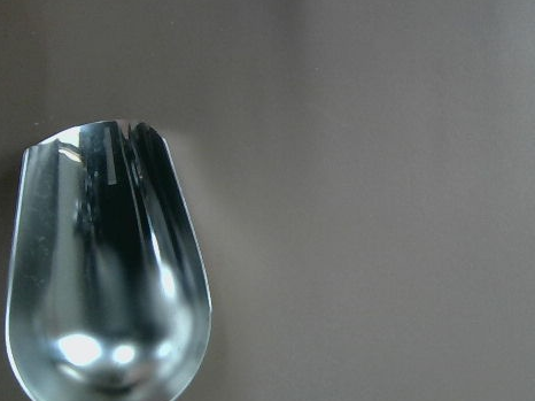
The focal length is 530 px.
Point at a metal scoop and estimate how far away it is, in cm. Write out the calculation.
Location: (108, 306)
Edge pixels: (8, 279), (209, 293)
Span in pixels = √((209 − 8)² + (293 − 279)²) = 201 px
Physical span ≈ 9.5 cm
Depth = focal length × physical span / span in pixels = 530 × 9.5 / 201 = 25.0 cm
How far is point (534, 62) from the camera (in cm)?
29.2
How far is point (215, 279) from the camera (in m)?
0.29
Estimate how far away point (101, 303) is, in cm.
26.2
